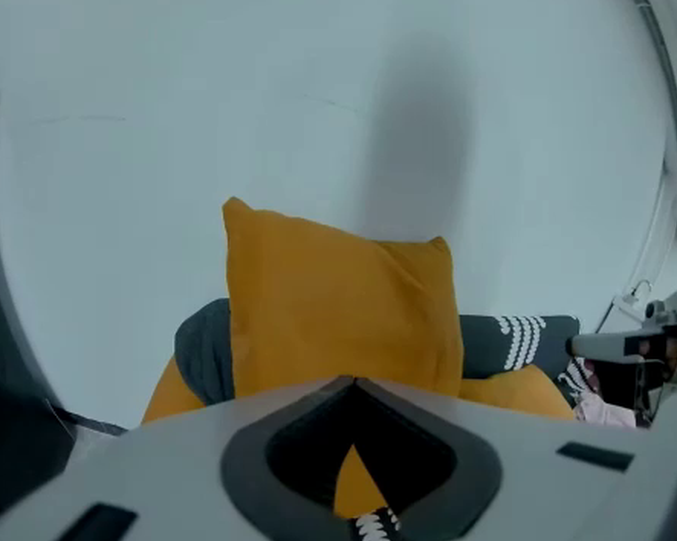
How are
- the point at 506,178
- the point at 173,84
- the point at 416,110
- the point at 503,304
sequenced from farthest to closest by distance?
the point at 503,304, the point at 506,178, the point at 416,110, the point at 173,84

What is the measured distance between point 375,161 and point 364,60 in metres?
0.17

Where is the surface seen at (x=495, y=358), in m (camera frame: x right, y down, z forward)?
(0.455, 0.259, 0.563)

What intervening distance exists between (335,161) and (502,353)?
683 mm

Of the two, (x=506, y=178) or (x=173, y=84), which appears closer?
(x=173, y=84)

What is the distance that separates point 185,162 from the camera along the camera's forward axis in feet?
0.99

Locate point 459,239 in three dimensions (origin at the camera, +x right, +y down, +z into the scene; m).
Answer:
(0.267, -0.070, 0.470)

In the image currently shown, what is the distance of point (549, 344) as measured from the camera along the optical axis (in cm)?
65.3

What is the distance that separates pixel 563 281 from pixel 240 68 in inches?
45.05

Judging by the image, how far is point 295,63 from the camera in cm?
27.7

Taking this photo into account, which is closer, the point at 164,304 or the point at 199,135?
the point at 199,135

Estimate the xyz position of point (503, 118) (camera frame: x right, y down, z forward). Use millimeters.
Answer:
(353, -333, 375)

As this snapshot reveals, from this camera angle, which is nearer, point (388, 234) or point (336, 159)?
point (336, 159)

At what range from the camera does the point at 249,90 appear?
0.921 feet

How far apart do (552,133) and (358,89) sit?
1.800 feet

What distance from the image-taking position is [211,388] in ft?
1.10

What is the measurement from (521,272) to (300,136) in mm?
687

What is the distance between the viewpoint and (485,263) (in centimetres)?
51.7

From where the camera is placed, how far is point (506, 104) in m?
0.36

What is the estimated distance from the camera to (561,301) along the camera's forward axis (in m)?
0.71

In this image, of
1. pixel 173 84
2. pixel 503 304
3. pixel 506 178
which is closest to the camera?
pixel 173 84

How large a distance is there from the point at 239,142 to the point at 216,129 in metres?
0.04

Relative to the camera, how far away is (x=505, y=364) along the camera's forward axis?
57.7cm
